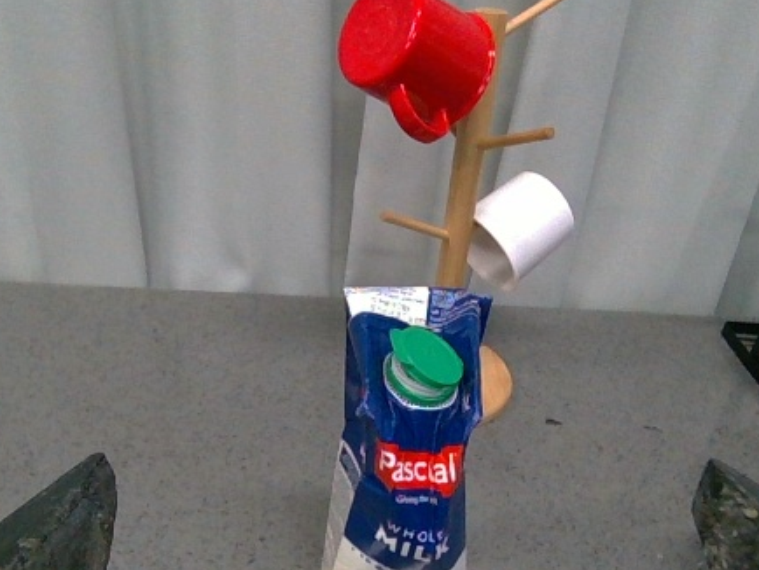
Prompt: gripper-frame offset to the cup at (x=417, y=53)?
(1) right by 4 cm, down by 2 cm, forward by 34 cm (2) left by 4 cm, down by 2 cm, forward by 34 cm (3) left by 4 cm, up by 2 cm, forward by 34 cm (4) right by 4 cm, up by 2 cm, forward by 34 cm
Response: (4)

